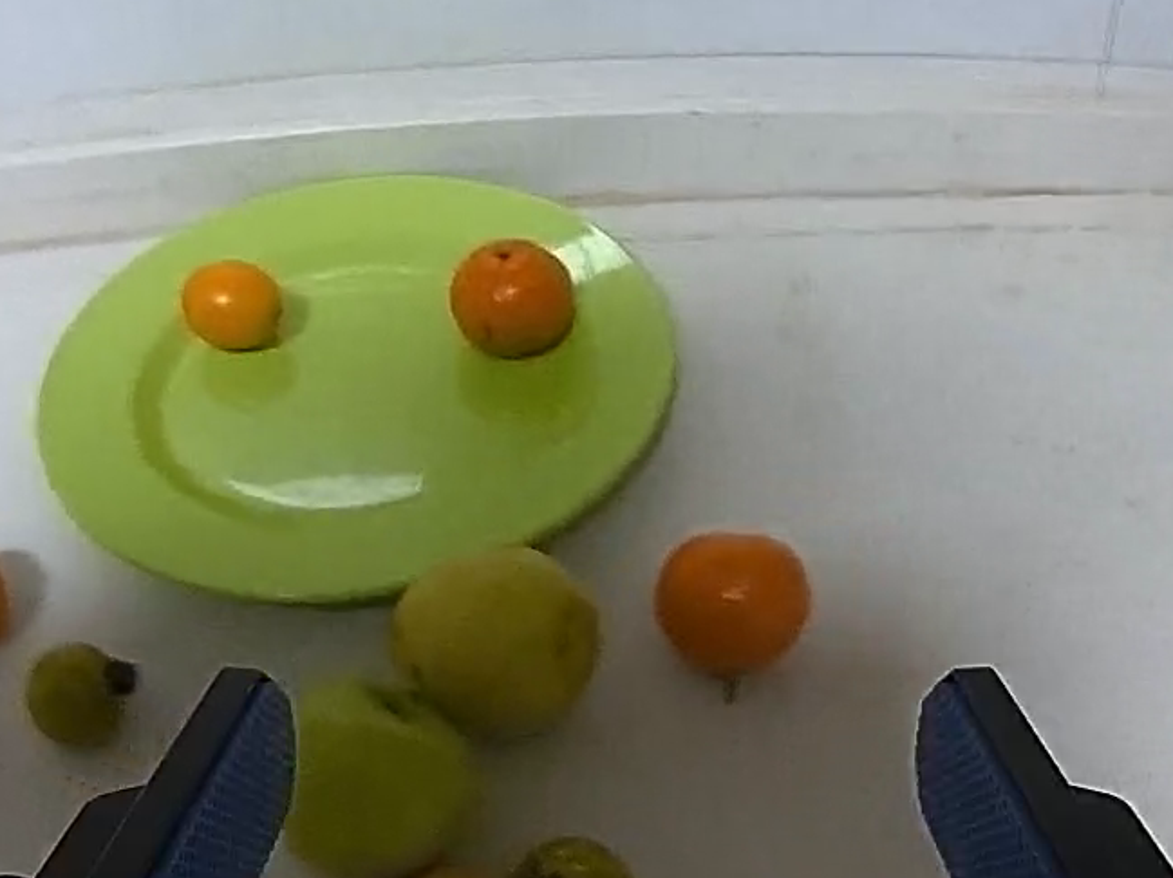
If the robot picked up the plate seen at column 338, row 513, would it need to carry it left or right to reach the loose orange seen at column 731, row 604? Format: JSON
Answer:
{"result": "right"}
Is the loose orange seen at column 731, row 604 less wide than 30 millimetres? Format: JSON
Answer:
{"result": false}
